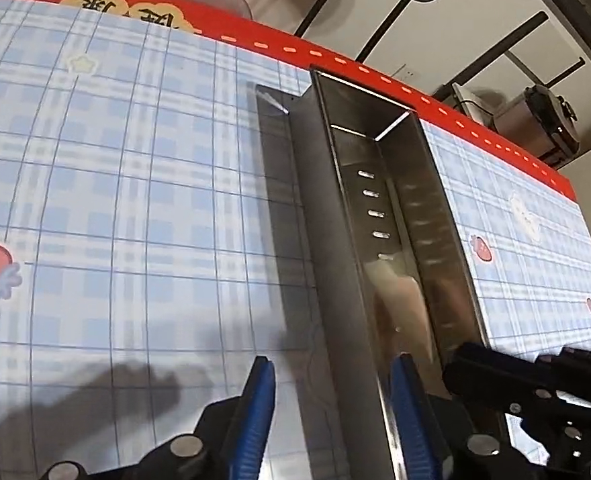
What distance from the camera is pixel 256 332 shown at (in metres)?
0.195

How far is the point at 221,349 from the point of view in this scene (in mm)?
182

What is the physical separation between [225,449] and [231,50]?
0.893 ft

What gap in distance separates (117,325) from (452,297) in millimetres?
191

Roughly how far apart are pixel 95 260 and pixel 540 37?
1537mm

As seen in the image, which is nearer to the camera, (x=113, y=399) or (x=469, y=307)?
(x=113, y=399)

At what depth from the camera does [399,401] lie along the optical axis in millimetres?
102

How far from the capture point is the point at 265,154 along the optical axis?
248 mm

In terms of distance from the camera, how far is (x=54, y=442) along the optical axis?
126 millimetres

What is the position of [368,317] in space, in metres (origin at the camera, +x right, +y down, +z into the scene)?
(0.033, 0.035, 0.184)

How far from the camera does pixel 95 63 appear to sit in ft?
0.690

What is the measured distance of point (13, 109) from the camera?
6.73 inches

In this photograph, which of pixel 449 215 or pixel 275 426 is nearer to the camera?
pixel 275 426

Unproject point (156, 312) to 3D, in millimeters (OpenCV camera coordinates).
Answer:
(-61, 31, 173)

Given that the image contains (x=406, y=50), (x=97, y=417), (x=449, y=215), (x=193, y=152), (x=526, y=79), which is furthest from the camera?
(x=526, y=79)

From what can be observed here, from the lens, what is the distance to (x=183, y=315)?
179 millimetres

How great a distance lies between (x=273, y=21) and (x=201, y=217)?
105.8 cm

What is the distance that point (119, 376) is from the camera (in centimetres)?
15.2

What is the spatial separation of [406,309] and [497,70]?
1.418m

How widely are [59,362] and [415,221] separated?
231 mm

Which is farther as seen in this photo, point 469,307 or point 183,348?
point 469,307

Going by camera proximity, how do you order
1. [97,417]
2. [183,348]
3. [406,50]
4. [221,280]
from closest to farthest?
[97,417] → [183,348] → [221,280] → [406,50]

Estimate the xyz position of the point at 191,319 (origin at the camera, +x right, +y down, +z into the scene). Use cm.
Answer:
(-4.7, 3.5, 18.0)
